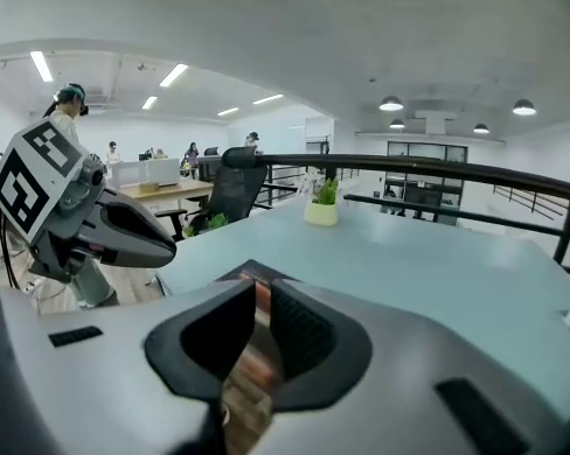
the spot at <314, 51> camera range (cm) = 229
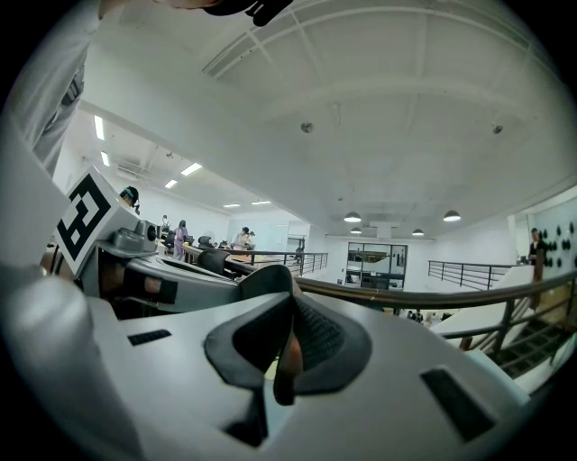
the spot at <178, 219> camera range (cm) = 455
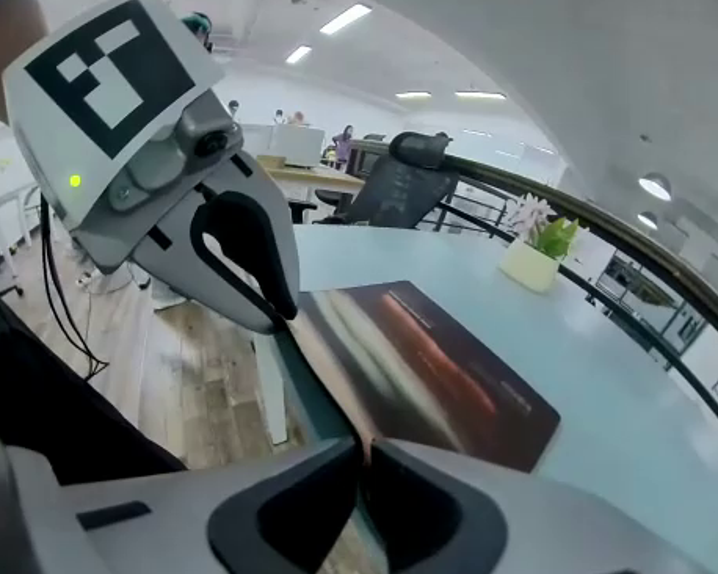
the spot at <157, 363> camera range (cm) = 86
